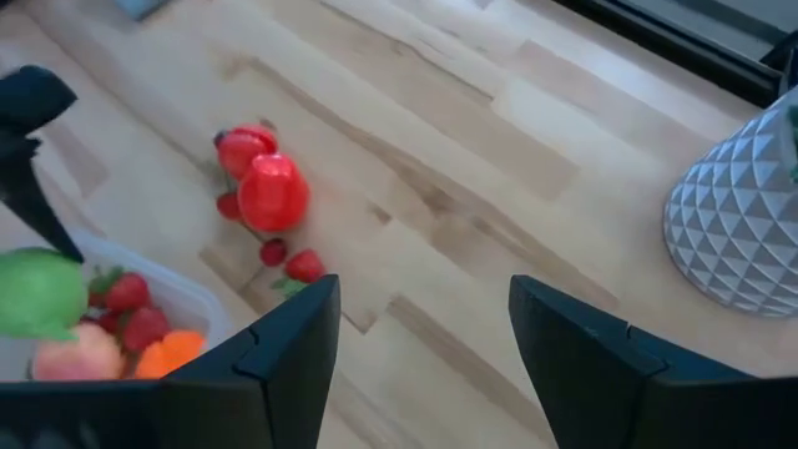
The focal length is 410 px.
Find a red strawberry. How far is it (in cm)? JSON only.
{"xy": [306, 268], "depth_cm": 30.7}
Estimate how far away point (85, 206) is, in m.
0.372
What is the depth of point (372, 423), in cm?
29.4
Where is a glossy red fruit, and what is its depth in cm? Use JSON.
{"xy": [272, 188], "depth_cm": 30.4}
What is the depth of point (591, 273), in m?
0.314
